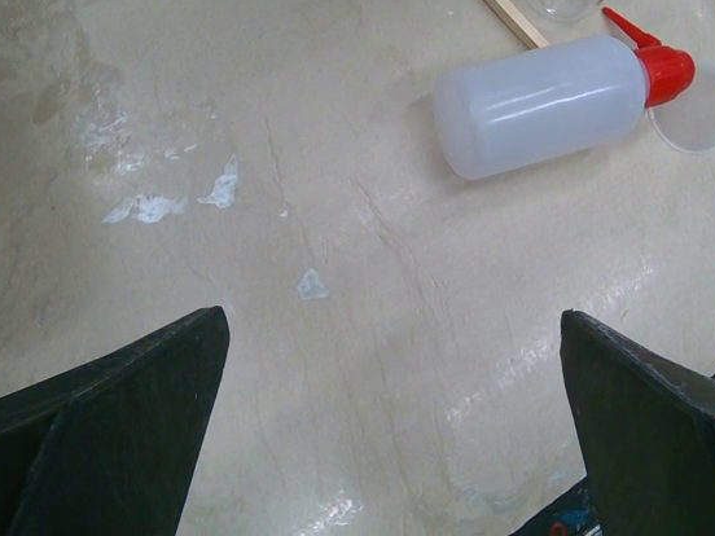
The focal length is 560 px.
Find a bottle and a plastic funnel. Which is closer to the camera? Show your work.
Bottle: at (531, 108), depth ≈ 27.9 cm
Plastic funnel: at (692, 121), depth ≈ 35.8 cm
Depths: 27.9 < 35.8
Closer to the camera: bottle
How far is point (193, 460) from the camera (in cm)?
12.7
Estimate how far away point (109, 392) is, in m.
0.09
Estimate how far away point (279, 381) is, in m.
0.30
